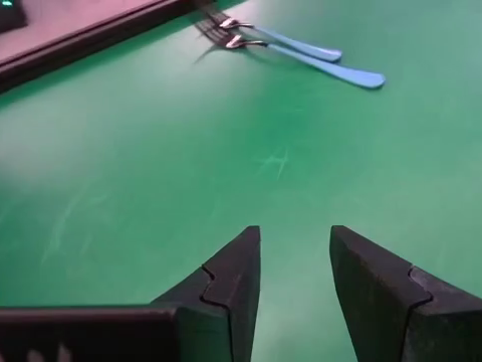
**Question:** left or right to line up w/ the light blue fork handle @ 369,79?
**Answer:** right

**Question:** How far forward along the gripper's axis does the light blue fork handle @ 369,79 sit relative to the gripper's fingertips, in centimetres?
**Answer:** 20.2

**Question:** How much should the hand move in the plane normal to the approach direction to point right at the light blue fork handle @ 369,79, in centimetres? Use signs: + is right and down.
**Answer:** 7.9, -4.4

